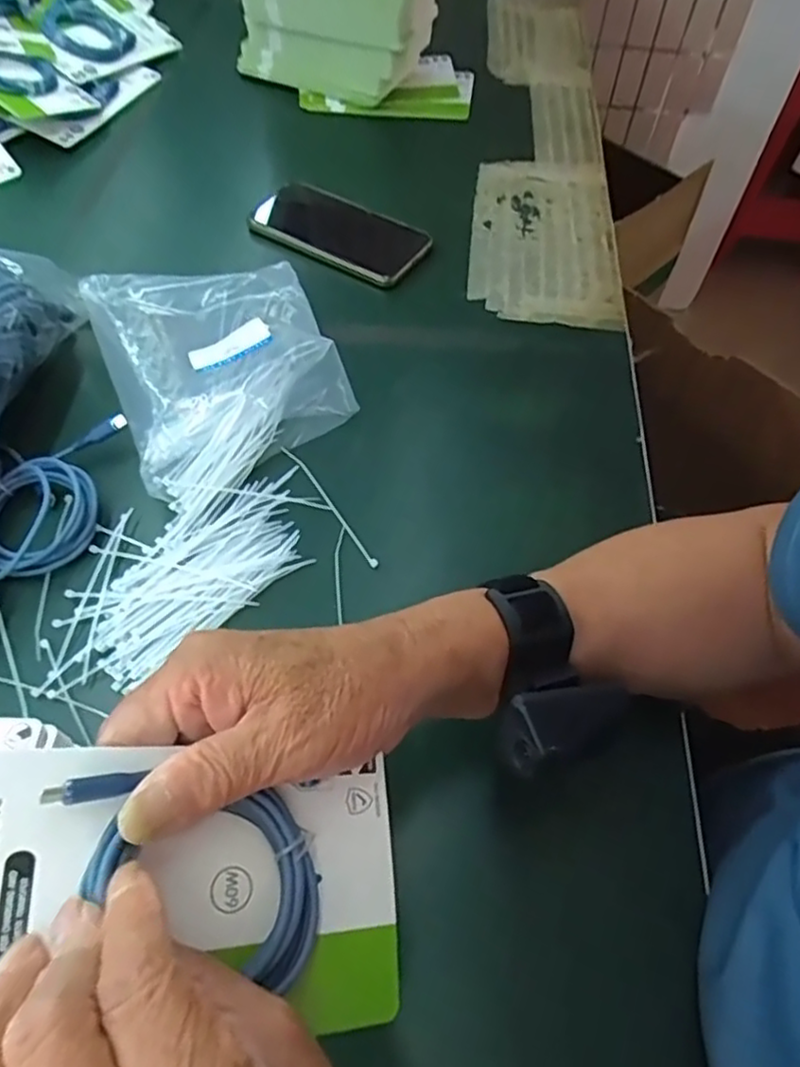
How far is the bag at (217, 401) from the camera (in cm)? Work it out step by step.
Edge pixels: (102, 275), (181, 511)
Physical span across the line of sight: about 18.7 cm
Span in the image = sqrt((181 - 102)^2 + (511 - 275)^2) = 249 px
Focal length: about 670 px
Distance = focal length * physical span / span in the image = 670 * 18.7 / 249 = 50.3 cm
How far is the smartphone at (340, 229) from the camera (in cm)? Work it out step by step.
Edge pixels: (262, 201), (415, 265)
Physical span across the line of sight: about 15.0 cm
Span in the image = sqrt((415 - 262)^2 + (265 - 201)^2) = 166 px
Distance = focal length * physical span / span in the image = 670 * 15.0 / 166 = 60.5 cm
